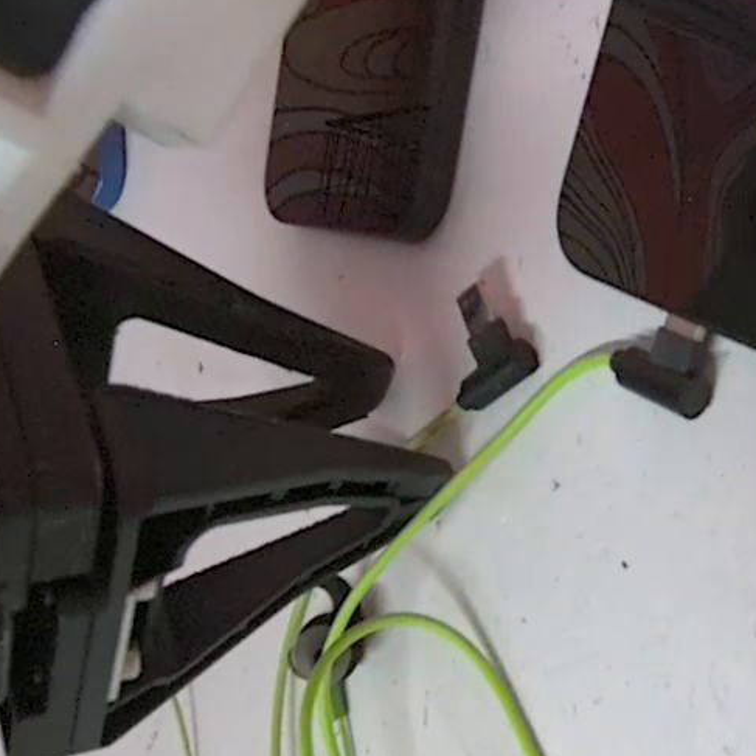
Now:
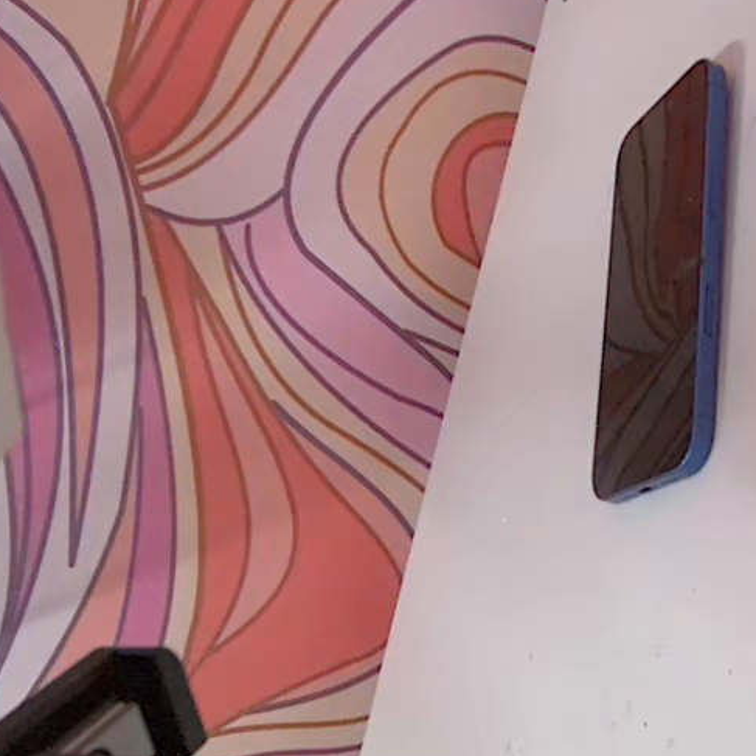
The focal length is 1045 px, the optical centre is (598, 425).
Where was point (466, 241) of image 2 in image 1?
out of view
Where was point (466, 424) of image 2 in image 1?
out of view
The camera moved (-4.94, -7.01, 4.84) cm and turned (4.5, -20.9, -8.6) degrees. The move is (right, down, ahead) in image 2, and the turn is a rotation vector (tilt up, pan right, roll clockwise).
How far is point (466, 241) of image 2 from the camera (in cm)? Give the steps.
Same point in image 1: out of view, so can't triangulate
Depth: about 66.5 cm
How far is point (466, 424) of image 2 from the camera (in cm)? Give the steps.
Same point in image 1: out of view, so can't triangulate
Depth: about 57.1 cm
